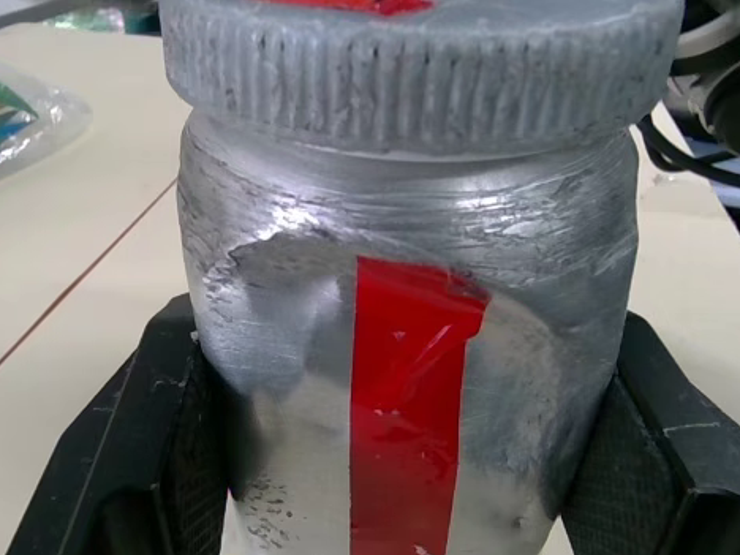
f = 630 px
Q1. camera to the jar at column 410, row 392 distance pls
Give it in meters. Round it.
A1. 0.06 m

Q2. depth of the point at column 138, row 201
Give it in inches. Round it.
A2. 16 in

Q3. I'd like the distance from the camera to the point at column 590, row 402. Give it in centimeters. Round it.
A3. 7 cm

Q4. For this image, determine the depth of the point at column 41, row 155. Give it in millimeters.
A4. 435 mm

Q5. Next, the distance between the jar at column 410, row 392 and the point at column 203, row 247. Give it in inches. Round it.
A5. 1 in

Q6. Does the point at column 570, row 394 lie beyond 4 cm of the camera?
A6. yes

